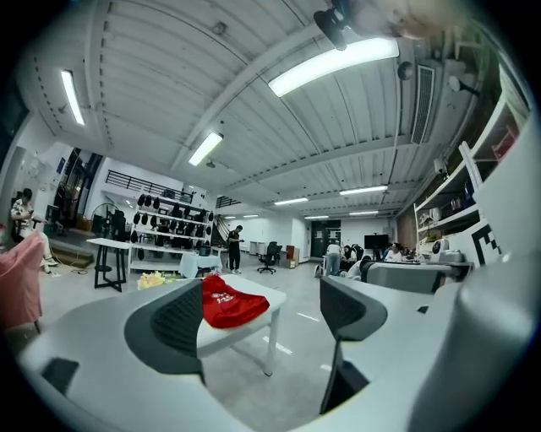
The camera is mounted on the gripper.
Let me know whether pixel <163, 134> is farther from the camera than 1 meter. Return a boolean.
true
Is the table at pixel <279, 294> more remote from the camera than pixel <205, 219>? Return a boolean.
false
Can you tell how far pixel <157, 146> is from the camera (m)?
roughly 2.115 meters
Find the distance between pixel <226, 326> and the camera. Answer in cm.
roughly 40.7 centimeters
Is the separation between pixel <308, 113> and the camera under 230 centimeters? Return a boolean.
true
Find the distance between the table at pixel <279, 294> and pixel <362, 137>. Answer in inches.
roughly 102.4 inches
